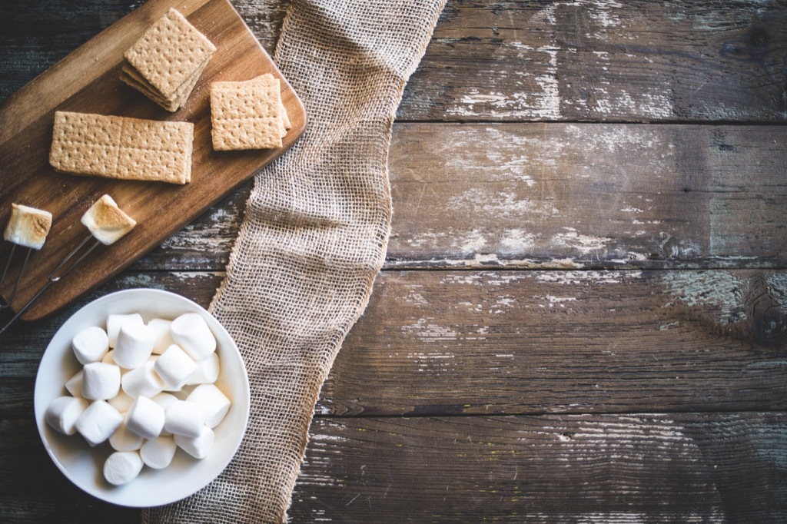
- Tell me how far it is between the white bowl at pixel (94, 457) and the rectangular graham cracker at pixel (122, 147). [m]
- approx. 0.278 meters
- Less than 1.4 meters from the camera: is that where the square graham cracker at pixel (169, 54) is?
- yes
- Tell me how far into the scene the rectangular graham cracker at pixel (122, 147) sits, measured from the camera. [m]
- approx. 0.682 meters
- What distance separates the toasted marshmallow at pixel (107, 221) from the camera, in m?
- approx. 0.665 meters
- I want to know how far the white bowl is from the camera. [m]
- approx. 0.651 meters
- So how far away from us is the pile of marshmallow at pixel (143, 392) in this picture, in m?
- approx. 0.638 meters
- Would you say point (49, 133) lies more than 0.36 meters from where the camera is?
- yes
